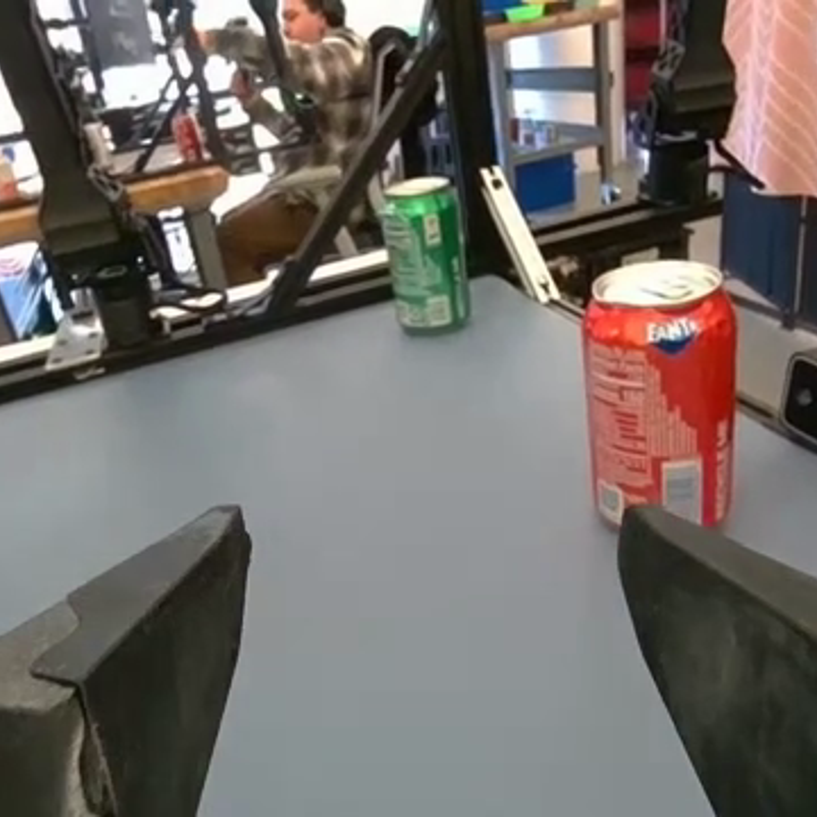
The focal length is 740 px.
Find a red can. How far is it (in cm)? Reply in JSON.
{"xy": [659, 316], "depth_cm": 30.9}
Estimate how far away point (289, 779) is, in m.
0.276
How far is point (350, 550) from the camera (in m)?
0.401
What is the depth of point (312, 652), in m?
0.336
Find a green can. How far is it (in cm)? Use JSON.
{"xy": [420, 203], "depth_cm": 59.2}
